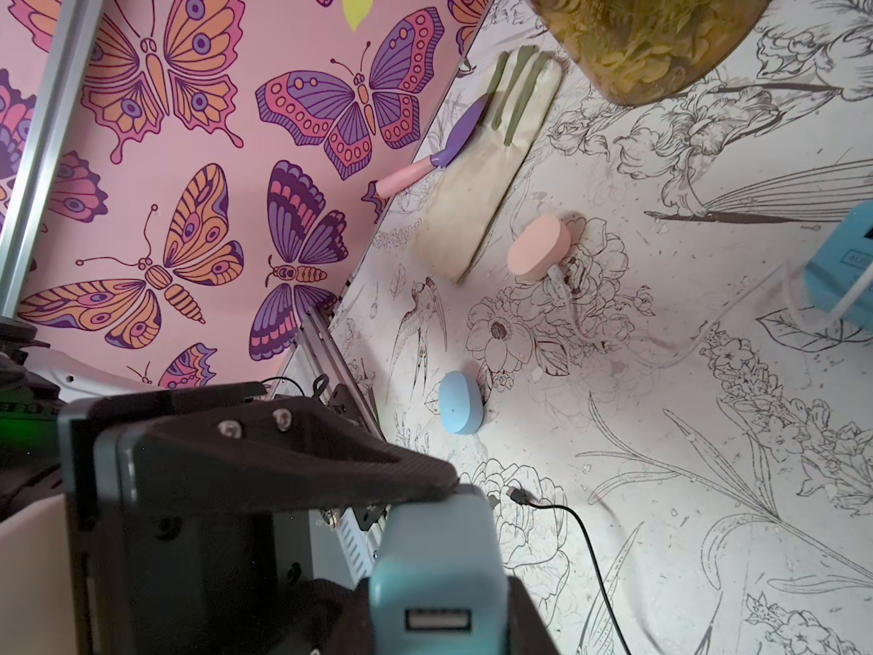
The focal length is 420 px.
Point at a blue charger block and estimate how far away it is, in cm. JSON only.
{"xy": [438, 582], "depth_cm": 7.5}
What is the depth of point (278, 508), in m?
0.10
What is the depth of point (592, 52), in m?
0.33
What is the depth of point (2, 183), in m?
0.51
